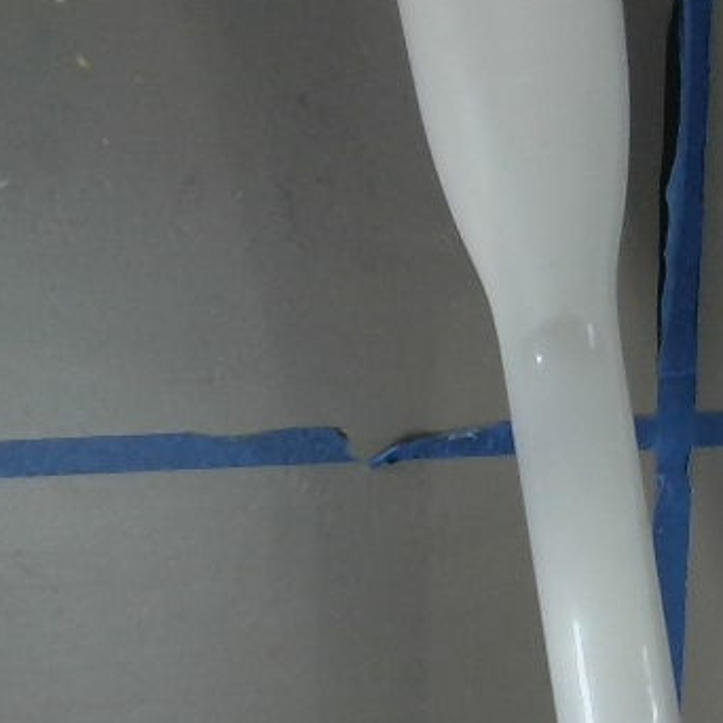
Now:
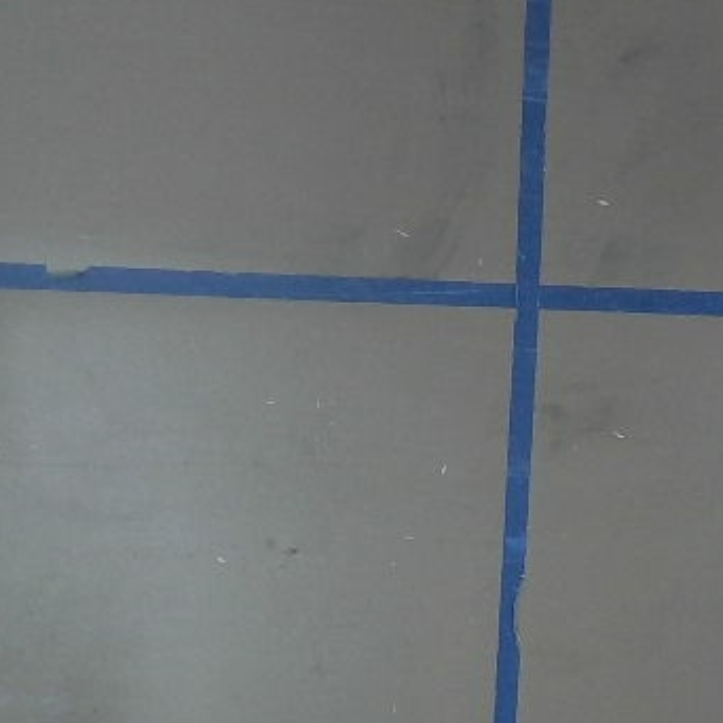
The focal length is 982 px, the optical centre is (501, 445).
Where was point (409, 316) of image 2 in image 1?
out of view
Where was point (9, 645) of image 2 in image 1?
out of view
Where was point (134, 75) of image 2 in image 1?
out of view
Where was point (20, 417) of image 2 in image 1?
out of view
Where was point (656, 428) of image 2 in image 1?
[2, 642]
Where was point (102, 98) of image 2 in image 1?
out of view
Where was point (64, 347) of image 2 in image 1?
out of view
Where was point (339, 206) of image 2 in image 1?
out of view
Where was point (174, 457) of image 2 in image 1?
out of view
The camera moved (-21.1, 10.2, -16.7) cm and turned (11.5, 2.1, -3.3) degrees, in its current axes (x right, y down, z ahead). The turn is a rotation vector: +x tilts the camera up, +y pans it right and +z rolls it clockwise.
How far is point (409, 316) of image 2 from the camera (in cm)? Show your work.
Same point in image 1: out of view, so can't triangulate
Depth ≈ 39.3 cm
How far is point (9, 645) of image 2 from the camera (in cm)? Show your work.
Same point in image 1: out of view, so can't triangulate
Depth ≈ 40.5 cm
